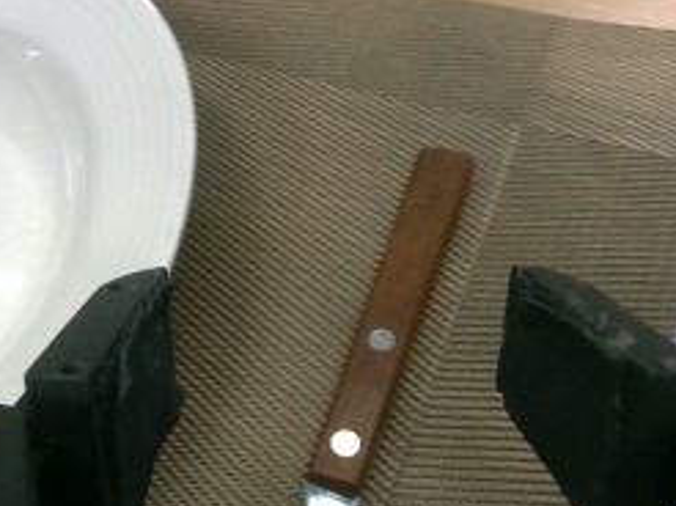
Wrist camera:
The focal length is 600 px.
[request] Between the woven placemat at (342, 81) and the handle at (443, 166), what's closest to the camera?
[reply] The handle is in front.
